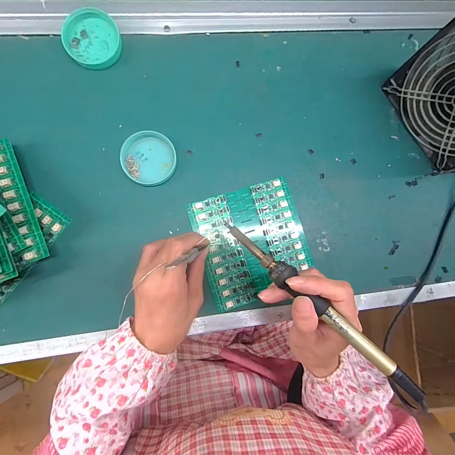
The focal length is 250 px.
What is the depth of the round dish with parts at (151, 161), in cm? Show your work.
Edge pixels: (119, 158), (176, 158)
True span ≈ 7.0 cm
Apparent span = 176 - 119 = 57 px
Distance = focal length · true span / apparent span = 250 · 7.0 / 57 = 30.7 cm
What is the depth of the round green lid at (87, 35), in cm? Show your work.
Edge pixels: (91, 7), (91, 69)
True span ≈ 7.6 cm
Apparent span = 69 - 7 = 62 px
Distance = focal length · true span / apparent span = 250 · 7.6 / 62 = 30.6 cm
